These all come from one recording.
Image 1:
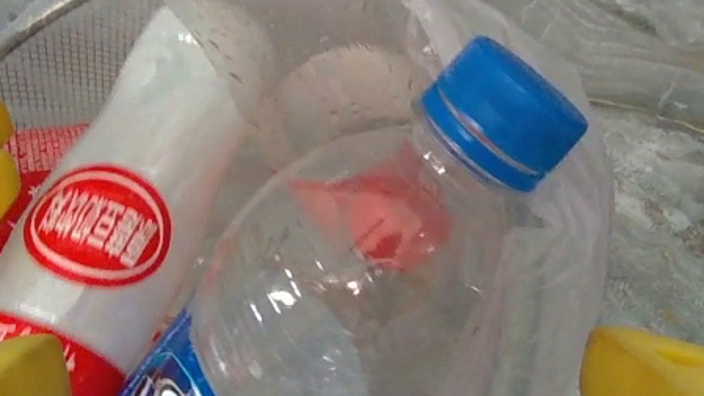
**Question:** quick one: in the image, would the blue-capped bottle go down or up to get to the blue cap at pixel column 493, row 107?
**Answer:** Up.

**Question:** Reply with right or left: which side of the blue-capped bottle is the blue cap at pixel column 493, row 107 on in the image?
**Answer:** Right.

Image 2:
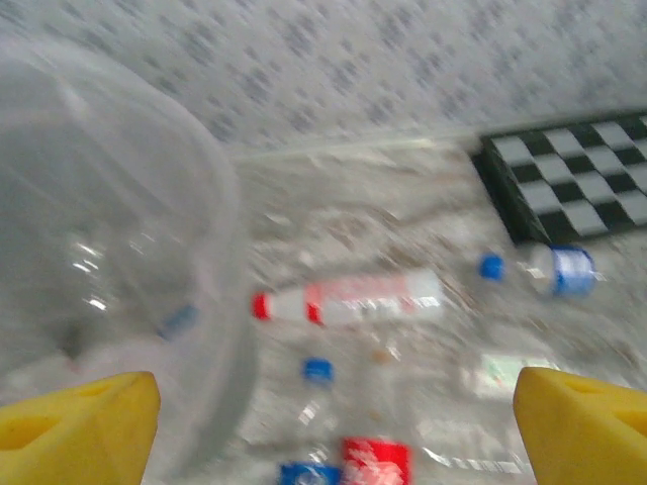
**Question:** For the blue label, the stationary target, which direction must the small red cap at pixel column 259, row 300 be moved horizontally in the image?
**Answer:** Right.

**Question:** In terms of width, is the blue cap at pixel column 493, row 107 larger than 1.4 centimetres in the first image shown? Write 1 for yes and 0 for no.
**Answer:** 1

